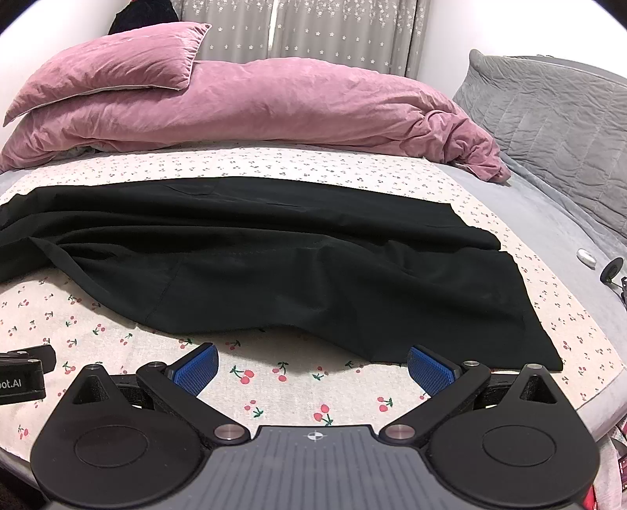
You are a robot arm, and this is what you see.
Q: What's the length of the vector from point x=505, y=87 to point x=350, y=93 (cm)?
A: 101.7
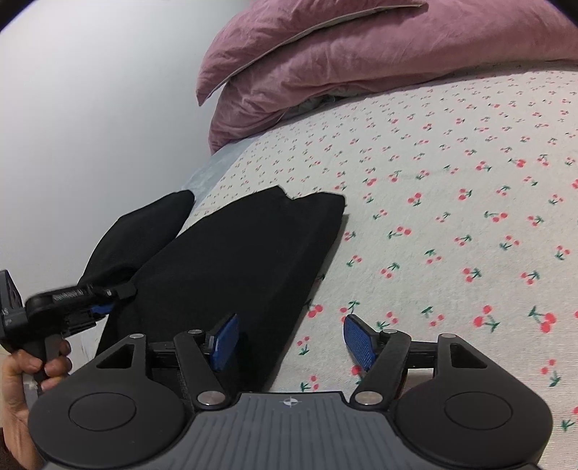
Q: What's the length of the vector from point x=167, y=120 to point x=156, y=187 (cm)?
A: 34.0
